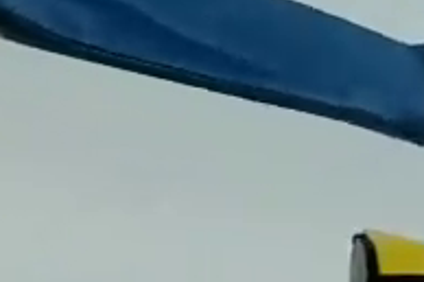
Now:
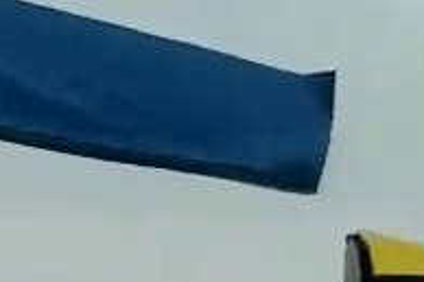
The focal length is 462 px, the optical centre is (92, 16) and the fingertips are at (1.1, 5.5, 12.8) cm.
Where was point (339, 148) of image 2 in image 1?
out of view
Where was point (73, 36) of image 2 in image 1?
out of view
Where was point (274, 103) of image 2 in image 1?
[388, 65]
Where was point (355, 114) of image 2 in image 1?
out of view
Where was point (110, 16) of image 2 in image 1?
out of view
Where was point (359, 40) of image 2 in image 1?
out of view
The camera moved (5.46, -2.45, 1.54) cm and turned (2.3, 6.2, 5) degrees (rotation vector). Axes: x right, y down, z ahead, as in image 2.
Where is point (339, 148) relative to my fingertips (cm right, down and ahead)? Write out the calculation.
Same point in image 1: out of view, so can't triangulate
Depth ≈ 21.7 cm
Right of the camera ≈ 13.4 cm
Down from the camera ≈ 7.1 cm
Offset = (right, down, depth) - fingertips = (13.4, 7.1, 21.7) - (1.1, 5.5, 12.8) = (12.3, 1.6, 8.9) cm
Between the fingers? no
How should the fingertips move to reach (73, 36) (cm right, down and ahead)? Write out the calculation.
Same point in image 1: out of view, so can't triangulate
Depth ≈ 30.5 cm
Right of the camera = (x - centre x) · depth / focal length = (73 - 92) · 30.5 / 462 = -1.3 cm
Down from the camera = (y - centre y) · depth / focal length = (36 - 16) · 30.5 / 462 = 1.3 cm
Offset = (right, down, depth) - fingertips = (-1.3, 1.3, 30.5) - (1.1, 5.5, 12.8) = (-2.4, -4.2, 17.7) cm
Between the fingers? no
